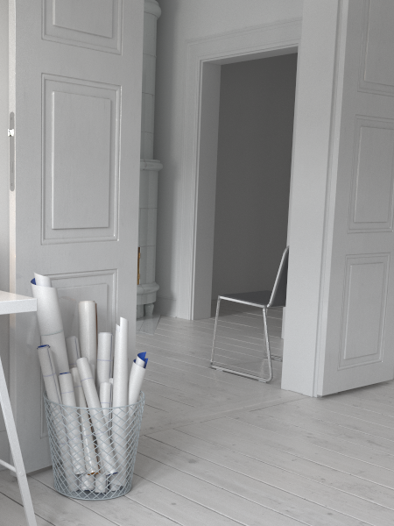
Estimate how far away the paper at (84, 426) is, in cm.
282.4
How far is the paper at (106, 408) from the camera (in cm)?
286.7
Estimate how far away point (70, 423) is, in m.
2.751
